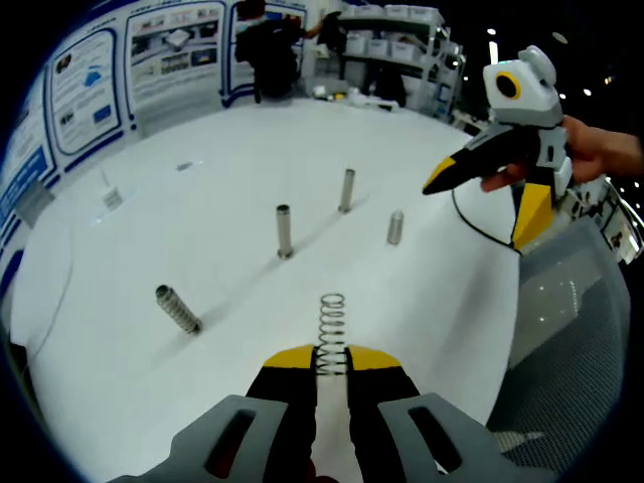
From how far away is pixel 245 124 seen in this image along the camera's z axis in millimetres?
572

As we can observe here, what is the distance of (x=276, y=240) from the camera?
228 mm

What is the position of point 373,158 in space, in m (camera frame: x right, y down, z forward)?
(0.103, -0.187, 0.422)

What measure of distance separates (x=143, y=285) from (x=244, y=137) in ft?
1.460

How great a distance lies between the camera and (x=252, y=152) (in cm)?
39.8

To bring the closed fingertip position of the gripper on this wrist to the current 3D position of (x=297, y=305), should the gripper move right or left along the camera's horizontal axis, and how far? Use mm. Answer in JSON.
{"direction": "left", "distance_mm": 28}

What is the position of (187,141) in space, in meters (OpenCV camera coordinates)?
(-0.399, -0.304, 0.470)

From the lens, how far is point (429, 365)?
144 mm

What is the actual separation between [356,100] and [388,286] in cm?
110.0

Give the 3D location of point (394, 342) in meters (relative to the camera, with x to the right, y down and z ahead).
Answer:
(0.058, 0.080, 0.159)

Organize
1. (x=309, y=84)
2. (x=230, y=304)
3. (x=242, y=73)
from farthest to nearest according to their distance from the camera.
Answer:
(x=242, y=73)
(x=309, y=84)
(x=230, y=304)

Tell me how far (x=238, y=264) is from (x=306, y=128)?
499 mm

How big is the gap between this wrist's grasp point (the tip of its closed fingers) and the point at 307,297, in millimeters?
73

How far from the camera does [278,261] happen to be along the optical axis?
21.0 centimetres

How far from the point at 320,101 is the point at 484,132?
1.144m

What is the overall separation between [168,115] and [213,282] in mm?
942

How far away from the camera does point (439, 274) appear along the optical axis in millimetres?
214

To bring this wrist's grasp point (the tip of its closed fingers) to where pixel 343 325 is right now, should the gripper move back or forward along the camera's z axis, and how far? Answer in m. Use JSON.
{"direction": "forward", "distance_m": 0.052}

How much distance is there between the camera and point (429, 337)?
163mm

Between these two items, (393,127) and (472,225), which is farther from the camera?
(393,127)

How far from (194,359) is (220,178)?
28.6cm

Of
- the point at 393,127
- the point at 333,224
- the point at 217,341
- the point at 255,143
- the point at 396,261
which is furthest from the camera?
the point at 393,127

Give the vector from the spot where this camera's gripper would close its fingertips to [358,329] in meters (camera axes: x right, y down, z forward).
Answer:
(0.024, 0.010, 0.051)

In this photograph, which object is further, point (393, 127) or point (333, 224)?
point (393, 127)

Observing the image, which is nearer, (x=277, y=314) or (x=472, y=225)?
(x=277, y=314)

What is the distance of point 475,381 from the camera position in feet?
0.420

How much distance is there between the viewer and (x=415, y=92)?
67.71 inches
